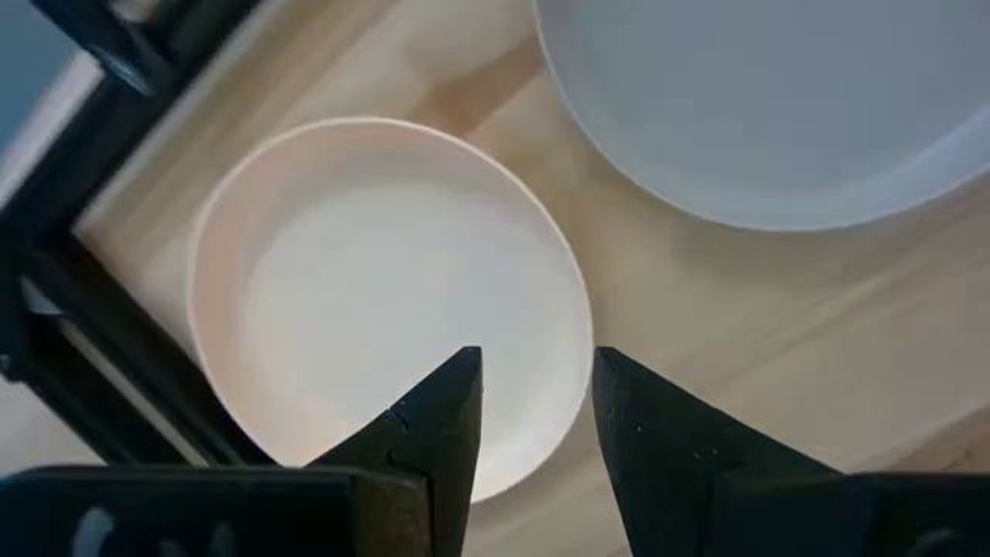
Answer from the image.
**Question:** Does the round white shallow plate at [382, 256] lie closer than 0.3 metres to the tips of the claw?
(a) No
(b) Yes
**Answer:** b

